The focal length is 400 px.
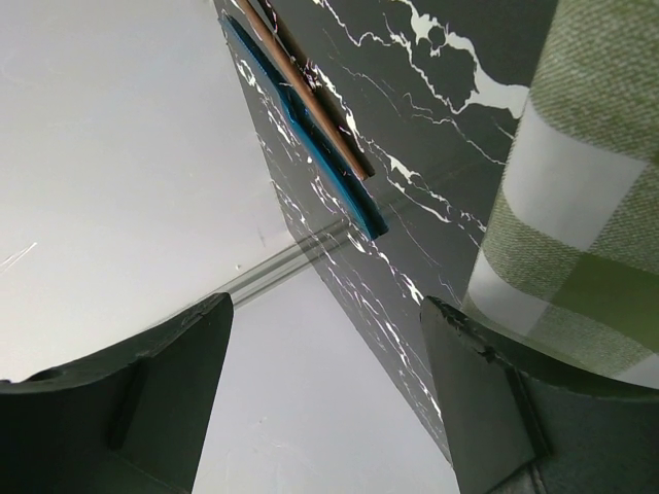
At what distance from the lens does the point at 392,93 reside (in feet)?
0.494

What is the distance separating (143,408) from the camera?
0.078 m

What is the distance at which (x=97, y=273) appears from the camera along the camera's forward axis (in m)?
0.439

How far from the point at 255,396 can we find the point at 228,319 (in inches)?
16.41

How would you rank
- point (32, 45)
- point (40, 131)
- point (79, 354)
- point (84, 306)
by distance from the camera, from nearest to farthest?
point (32, 45) → point (40, 131) → point (84, 306) → point (79, 354)

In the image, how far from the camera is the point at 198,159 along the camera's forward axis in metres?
0.408

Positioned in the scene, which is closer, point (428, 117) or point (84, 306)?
point (428, 117)

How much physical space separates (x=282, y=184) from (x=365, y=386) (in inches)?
10.75

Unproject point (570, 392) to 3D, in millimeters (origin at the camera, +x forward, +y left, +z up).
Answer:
(60, -36, -22)

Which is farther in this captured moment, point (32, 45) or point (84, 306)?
point (84, 306)

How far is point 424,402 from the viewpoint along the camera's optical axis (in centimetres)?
36.9

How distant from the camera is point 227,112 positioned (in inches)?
15.30

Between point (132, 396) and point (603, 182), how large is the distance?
9.7 cm

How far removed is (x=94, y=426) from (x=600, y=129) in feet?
0.323

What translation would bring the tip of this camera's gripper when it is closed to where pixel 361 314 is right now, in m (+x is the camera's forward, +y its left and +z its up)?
(0.269, -0.034, -0.047)

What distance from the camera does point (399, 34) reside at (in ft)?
0.423

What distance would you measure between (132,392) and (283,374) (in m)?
0.478

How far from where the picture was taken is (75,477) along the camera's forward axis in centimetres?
6.2

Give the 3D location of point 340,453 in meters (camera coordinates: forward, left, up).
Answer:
(0.475, -0.011, -0.241)

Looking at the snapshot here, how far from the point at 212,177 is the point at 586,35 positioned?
41.1cm

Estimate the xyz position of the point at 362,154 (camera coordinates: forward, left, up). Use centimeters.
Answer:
(20.5, -1.6, 4.9)

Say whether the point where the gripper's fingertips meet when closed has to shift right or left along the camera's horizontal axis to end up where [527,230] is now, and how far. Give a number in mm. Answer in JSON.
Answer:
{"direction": "right", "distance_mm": 48}

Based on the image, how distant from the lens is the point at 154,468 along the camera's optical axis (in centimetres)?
8.3

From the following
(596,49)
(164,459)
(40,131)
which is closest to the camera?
(596,49)

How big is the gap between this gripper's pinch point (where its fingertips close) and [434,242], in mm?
64

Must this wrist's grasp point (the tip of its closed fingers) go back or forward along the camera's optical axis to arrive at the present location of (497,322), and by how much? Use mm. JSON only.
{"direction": "back", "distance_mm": 29}
